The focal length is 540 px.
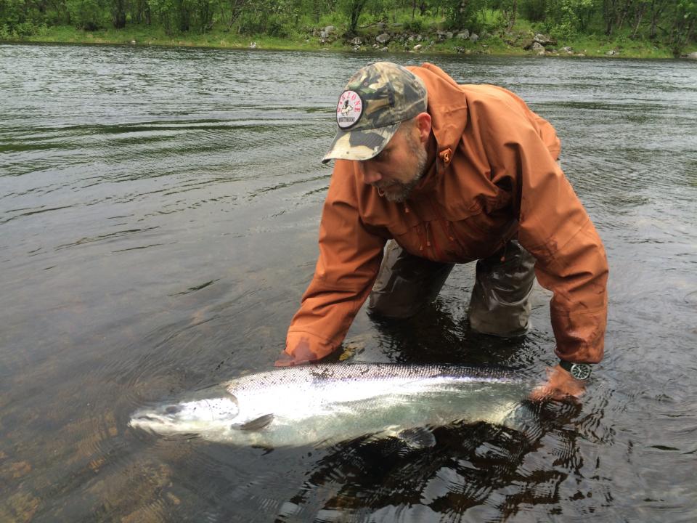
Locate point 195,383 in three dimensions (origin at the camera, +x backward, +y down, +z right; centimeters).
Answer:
(-409, 91, -115)

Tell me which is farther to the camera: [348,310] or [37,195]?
[37,195]

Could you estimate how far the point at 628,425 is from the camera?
3777 mm

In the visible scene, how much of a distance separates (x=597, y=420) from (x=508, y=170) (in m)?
1.93

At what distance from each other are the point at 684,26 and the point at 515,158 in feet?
207

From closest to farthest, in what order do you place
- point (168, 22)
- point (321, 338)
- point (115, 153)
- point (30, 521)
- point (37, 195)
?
point (30, 521)
point (321, 338)
point (37, 195)
point (115, 153)
point (168, 22)

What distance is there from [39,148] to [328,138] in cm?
580

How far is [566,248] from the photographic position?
313cm

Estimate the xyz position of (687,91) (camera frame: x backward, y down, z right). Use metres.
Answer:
(-22.52, -7.01, 14.00)

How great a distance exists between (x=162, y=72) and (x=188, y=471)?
2322 centimetres

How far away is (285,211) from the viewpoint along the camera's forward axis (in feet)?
25.9

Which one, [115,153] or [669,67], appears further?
[669,67]

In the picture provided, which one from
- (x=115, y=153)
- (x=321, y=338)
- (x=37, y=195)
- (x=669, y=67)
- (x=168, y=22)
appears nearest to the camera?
(x=321, y=338)

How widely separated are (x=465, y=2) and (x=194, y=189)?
157 feet

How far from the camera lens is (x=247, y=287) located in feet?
18.5

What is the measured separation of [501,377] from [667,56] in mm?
55467

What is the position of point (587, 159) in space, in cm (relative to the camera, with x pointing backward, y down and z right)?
(-1126, -211, 493)

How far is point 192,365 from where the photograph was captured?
432cm

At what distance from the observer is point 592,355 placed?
3326 mm

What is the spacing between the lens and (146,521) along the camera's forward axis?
9.62 ft

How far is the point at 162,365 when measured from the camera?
4.29 meters

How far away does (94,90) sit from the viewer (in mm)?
17219

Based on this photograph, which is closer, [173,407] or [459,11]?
[173,407]
